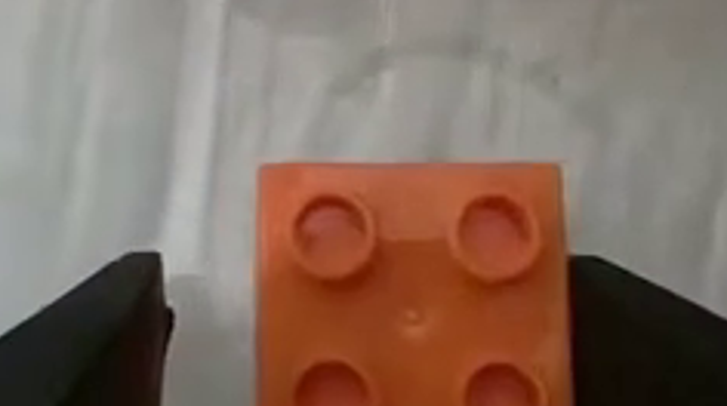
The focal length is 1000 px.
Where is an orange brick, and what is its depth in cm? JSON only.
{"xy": [411, 250], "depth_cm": 10.2}
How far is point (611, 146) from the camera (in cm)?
12.2
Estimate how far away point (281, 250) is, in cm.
10.3
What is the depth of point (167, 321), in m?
0.109
